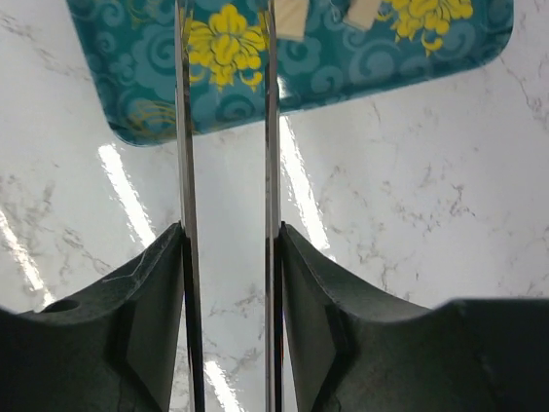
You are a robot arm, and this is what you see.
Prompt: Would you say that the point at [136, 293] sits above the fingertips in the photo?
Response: No.

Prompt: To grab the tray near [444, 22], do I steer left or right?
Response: That's right.

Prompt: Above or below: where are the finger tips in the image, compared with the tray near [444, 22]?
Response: In the image, the finger tips are below the tray near [444, 22].

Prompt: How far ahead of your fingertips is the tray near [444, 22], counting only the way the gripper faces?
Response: I'd say 15.4 centimetres.

